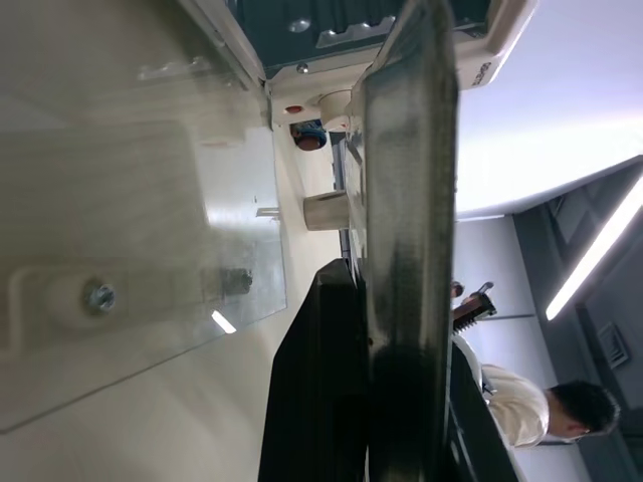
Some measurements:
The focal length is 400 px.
<question>What's the distance from my viewpoint to the spot at (239, 58)? Use cm.</question>
<answer>The camera is 23.3 cm from the spot at (239, 58).</answer>
<question>Range to the spot at (295, 339)? Use cm.</question>
<answer>Close to 6.9 cm.</answer>
<question>depth of the spot at (341, 342)
Use cm.</question>
<answer>That's 6.6 cm.</answer>
<question>Tell me the distance between the camera and the spot at (273, 76). Use cm.</question>
<answer>Roughly 27.3 cm.</answer>
<question>what depth is the spot at (301, 223) at
Use cm.</question>
<answer>41.1 cm.</answer>
